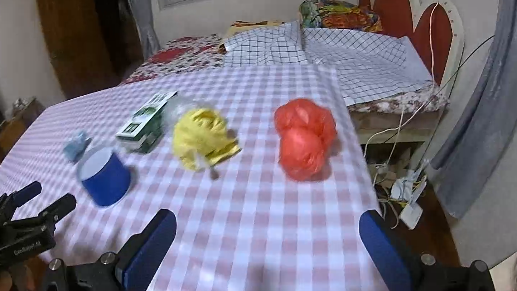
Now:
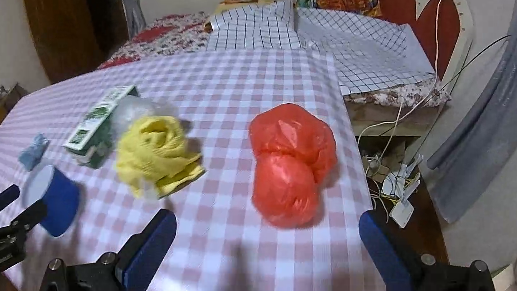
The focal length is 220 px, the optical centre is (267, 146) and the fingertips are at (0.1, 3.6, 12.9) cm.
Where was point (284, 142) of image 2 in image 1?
[299, 120]
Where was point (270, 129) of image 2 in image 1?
[289, 114]
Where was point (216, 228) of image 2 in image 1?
[252, 185]
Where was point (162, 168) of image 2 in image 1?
[210, 144]
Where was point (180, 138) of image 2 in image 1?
[223, 124]
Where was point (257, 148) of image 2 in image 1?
[280, 127]
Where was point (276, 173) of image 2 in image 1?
[295, 139]
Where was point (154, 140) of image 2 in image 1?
[204, 124]
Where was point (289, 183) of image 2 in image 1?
[304, 145]
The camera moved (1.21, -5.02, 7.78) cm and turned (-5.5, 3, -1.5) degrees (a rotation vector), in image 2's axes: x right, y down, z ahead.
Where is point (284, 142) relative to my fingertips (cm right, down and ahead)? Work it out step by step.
Match in image 1: (299, 120)
Lens distortion: small
Without the rotation = (299, 120) rotated by (5.5, -3, 1.5) degrees = (289, 99)
Disparity in y = 99 - 142 = -43 px
Pixels from centre = 99 - 146 = -47 px
Depth = (focal length × move down - pixels from centre × move ahead) / disparity = (220 × (-5.02) - (-47) × 7.78) / (-43) = (-1104.4 - (-365.66)) / (-43) = -738.74 / (-43) = 17.2 cm
Right of the camera = (x - centre x) × depth / focal length = (284 - 267) × 17.2 / 220 = 1.3 cm
Down from the camera = (y - centre y) × depth / focal length = (142 - 146) × 17.2 / 220 = -0.3 cm
From the fingertips = (right, down, depth) - fingertips = (1.3, -0.3, 17.2) - (0.1, 3.6, 12.9) = (1.2, -3.9, 4.3) cm
If I closed now, would that point be between the fingertips? no
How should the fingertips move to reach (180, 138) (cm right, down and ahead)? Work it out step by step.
Match in image 1: (223, 124)
Lens distortion: small
Without the rotation = (223, 124) rotated by (5.5, -3, 1.5) degrees = (211, 101)
Disparity in y = 101 - 138 = -37 px
Pixels from centre = 101 - 146 = -45 px
Depth = (focal length × move down - pixels from centre × move ahead) / disparity = (220 × (-5.02) - (-45) × 7.78) / (-37) = (-1104.4 - (-350.1)) / (-37) = -754.3 / (-37) = 20.4 cm
Right of the camera ≈ -8.5 cm
Down from the camera ≈ -0.8 cm
From the fingertips = (right, down, depth) - fingertips = (-8.5, -0.8, 20.4) - (0.1, 3.6, 12.9) = (-8.6, -4.4, 7.5) cm
If I closed now, would that point be between the fingertips? no
